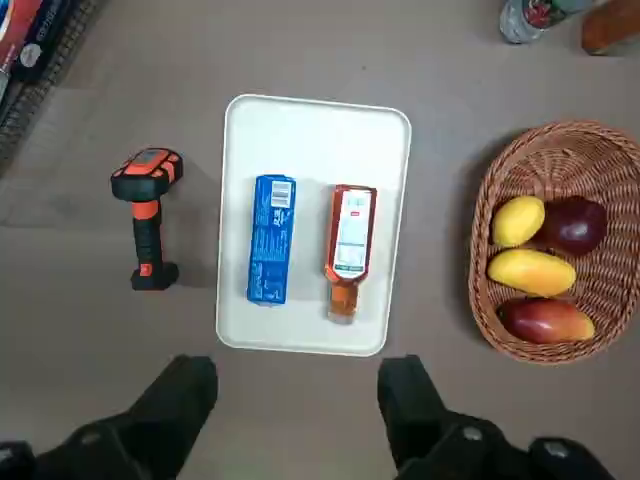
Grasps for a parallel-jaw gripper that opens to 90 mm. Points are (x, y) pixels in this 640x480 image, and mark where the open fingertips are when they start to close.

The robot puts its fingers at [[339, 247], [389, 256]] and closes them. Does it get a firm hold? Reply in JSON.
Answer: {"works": false, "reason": "finger_hits_object"}

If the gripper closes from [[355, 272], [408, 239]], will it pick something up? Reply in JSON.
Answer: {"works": false, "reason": "finger_hits_object"}

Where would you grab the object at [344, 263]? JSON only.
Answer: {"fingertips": [[319, 253], [373, 258]]}

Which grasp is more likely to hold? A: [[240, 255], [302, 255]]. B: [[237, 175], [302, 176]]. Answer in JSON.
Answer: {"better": "A", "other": "off_balance"}

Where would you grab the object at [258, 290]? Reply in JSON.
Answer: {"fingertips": [[247, 235], [299, 241]]}

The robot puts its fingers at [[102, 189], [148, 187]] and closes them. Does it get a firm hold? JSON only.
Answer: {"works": false, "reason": "finger_hits_object"}

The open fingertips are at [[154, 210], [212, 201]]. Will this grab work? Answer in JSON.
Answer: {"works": false, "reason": "finger_hits_object"}

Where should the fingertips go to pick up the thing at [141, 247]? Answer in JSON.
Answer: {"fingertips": [[131, 218], [171, 218]]}

